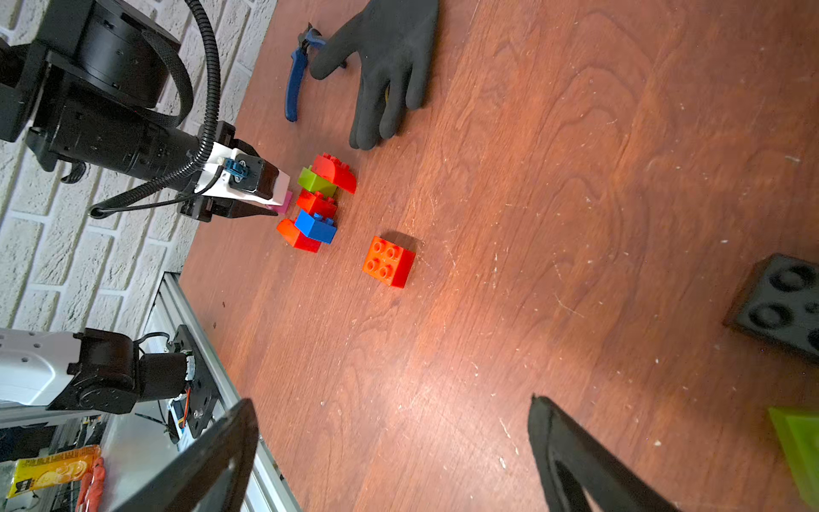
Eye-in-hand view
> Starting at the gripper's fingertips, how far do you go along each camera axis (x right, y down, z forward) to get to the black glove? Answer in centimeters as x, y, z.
(-0.5, -26.0, 20.0)
